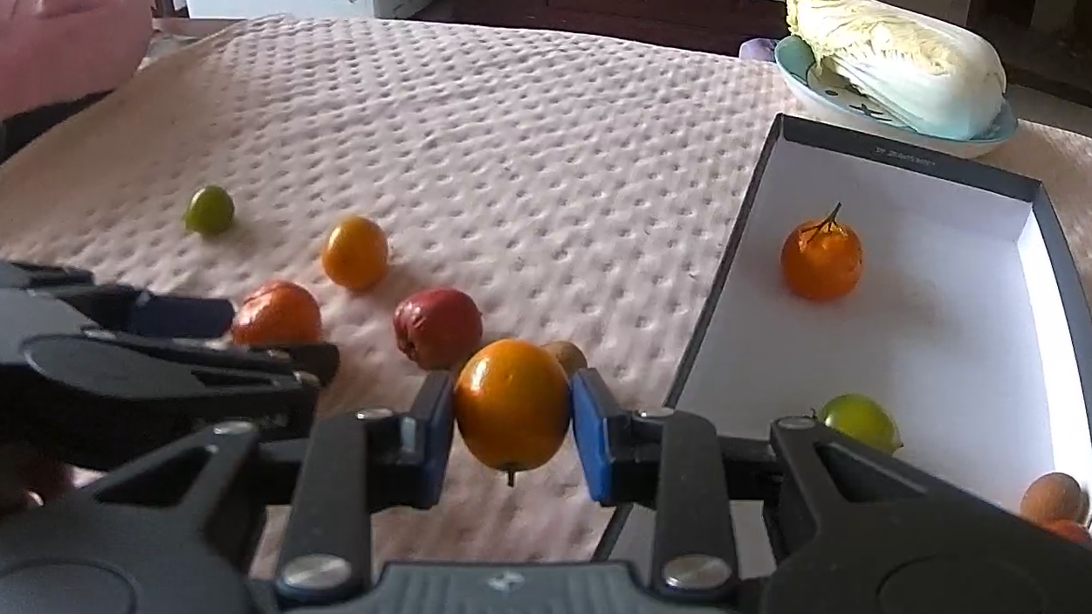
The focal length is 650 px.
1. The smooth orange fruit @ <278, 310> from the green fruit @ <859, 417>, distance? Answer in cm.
22.6 cm
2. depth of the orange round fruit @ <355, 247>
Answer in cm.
29.5 cm
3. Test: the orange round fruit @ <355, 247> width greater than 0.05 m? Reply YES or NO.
NO
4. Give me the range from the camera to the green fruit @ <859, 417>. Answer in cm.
19.5 cm
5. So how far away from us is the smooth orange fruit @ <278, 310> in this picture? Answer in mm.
253 mm
